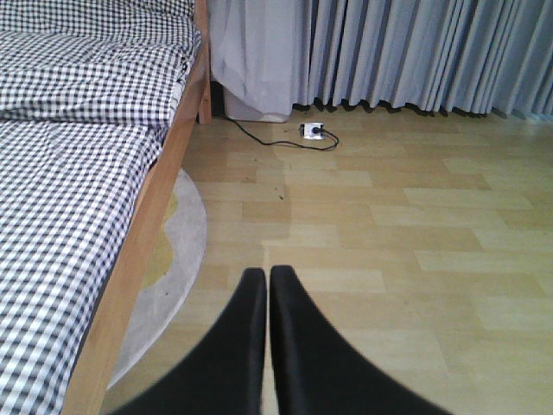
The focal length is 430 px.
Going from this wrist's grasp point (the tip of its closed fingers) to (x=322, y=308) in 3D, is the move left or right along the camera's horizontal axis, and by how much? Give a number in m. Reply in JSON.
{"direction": "right", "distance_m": 0.163}

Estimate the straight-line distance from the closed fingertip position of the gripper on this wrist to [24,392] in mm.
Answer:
557

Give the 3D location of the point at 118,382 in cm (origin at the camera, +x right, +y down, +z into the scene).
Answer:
(-36.1, 47.1, 104.9)

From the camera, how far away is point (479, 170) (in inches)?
76.57

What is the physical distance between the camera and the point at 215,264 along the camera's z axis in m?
1.392

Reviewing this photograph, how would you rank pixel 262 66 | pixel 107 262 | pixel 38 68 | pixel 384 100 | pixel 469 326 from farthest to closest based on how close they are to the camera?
1. pixel 384 100
2. pixel 262 66
3. pixel 469 326
4. pixel 38 68
5. pixel 107 262

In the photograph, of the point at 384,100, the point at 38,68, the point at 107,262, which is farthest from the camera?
the point at 384,100

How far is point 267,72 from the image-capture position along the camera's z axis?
6.911 ft

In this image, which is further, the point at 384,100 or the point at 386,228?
the point at 384,100

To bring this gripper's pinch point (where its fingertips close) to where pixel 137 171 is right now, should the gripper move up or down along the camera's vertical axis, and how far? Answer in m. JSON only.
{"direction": "up", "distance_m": 0.070}

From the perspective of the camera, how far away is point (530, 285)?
137.8 cm

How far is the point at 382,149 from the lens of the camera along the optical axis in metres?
2.082

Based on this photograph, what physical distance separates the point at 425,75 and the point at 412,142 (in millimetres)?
420

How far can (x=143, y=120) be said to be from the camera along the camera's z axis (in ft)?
3.622

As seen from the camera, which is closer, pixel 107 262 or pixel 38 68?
pixel 107 262

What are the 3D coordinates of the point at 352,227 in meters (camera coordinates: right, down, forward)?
(0.315, 0.143, 1.578)

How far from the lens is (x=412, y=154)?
2.053 m

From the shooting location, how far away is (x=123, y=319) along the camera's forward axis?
34.13 inches

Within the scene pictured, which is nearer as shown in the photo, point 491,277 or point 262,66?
point 491,277

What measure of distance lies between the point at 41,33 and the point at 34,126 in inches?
21.44

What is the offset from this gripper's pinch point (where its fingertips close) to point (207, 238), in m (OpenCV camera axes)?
(-0.208, 0.142, 1.374)

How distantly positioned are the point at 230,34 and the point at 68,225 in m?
1.497

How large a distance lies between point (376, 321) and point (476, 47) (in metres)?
1.639

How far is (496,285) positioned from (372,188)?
0.597 m

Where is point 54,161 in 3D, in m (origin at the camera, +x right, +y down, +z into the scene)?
(-0.466, -0.061, 0.943)

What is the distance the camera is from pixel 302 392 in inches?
2.49

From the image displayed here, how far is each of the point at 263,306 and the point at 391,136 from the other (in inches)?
87.09
